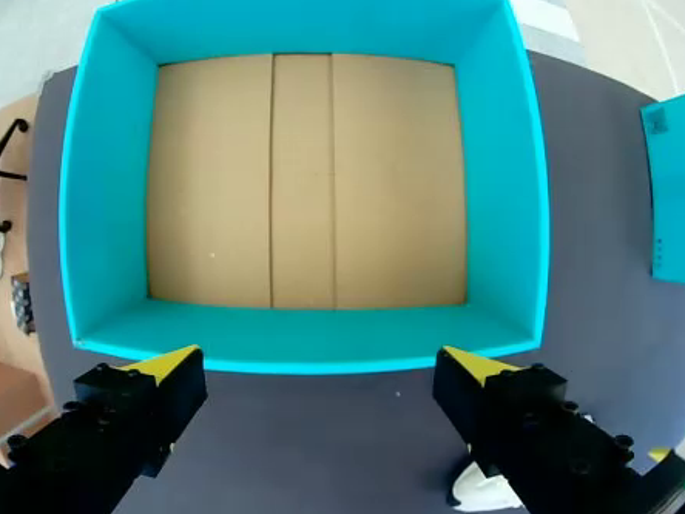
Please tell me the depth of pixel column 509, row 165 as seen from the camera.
Looks like 0.246m.

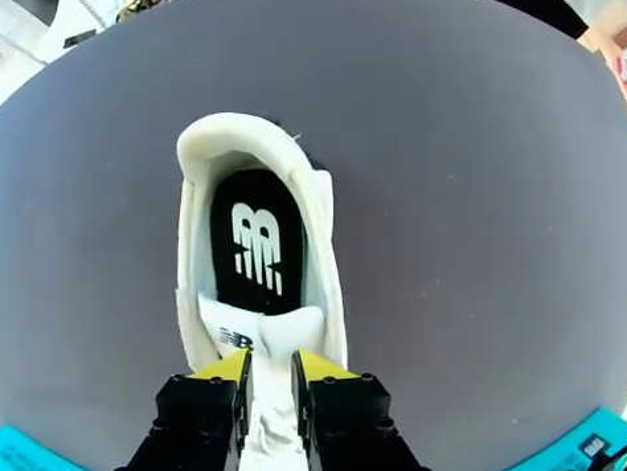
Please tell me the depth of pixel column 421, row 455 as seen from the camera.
Looks like 0.206m.

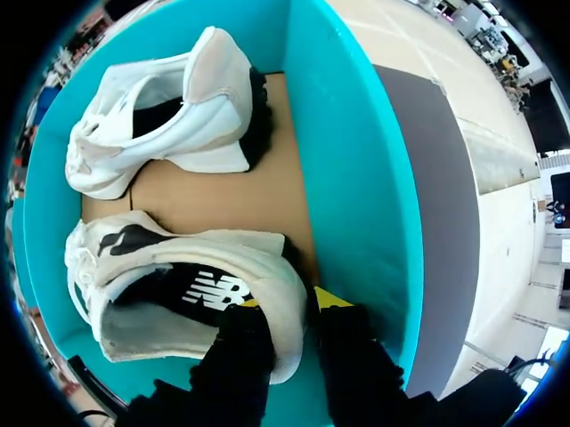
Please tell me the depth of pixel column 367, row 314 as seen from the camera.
Looks like 0.077m.

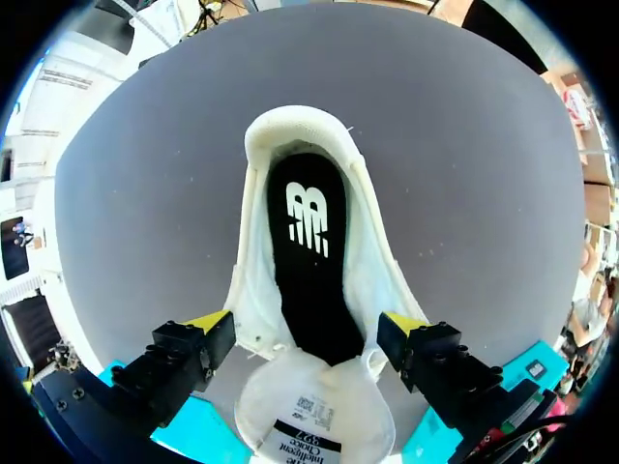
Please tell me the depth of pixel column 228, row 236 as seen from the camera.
Looks like 0.205m.

